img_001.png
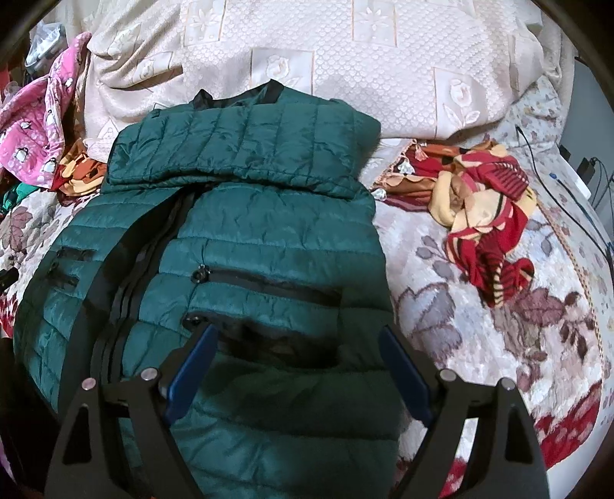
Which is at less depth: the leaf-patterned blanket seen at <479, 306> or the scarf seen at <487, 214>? The leaf-patterned blanket.
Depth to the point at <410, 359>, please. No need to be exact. About 8 centimetres.
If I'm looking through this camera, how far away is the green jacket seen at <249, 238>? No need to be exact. About 20 centimetres.
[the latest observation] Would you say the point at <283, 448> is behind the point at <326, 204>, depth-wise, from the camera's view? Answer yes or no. No.
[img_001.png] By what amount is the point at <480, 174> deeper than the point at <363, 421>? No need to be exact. About 14 centimetres.
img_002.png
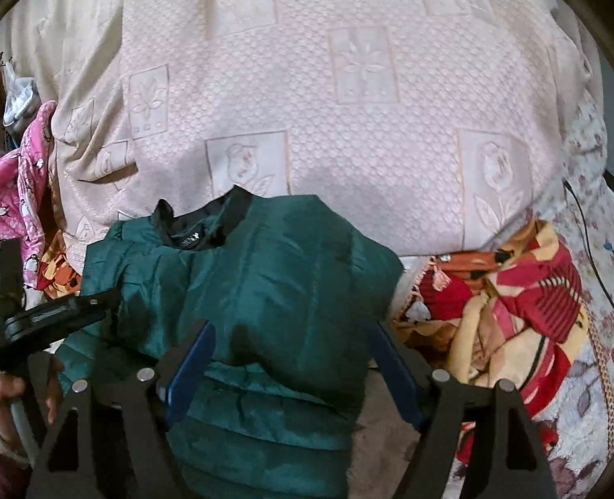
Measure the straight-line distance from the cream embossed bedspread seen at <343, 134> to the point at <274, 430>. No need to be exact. About 33 centimetres.
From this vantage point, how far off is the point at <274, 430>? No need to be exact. About 17 centimetres.
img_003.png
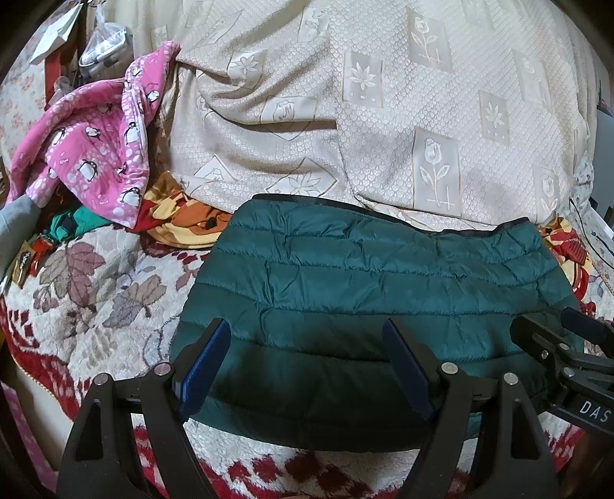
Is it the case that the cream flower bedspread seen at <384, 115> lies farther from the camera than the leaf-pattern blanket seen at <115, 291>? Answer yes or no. Yes.
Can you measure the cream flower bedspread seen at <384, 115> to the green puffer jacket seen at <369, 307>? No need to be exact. About 39 centimetres.
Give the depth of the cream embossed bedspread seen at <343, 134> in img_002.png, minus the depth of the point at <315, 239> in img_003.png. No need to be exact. 6 centimetres.
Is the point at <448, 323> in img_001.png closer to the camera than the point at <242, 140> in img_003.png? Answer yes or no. Yes.
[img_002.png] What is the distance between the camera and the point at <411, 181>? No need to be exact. About 26 centimetres.
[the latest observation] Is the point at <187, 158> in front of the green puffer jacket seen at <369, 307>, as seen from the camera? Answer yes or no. No.
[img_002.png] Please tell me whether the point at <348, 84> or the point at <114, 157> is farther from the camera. The point at <114, 157>.
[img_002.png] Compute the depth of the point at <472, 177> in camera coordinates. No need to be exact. About 23 centimetres.
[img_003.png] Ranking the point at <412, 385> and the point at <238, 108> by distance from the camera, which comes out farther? The point at <238, 108>.
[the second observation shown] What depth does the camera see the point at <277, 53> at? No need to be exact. About 27 centimetres.
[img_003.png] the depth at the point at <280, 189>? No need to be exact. About 45 centimetres.
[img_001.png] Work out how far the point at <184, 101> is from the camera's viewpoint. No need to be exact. About 36 centimetres.
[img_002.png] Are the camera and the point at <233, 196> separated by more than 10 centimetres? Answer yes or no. Yes.
